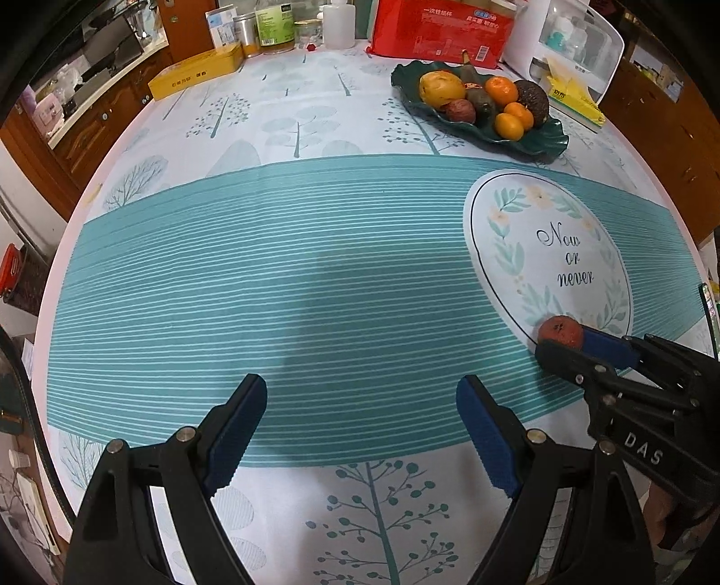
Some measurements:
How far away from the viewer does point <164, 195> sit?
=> approx. 20.2 centimeters
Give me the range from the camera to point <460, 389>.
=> approx. 11.0 centimeters
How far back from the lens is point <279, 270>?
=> approx. 17.3 centimeters
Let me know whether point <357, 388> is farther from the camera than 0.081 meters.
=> yes
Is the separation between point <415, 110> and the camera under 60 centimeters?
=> yes
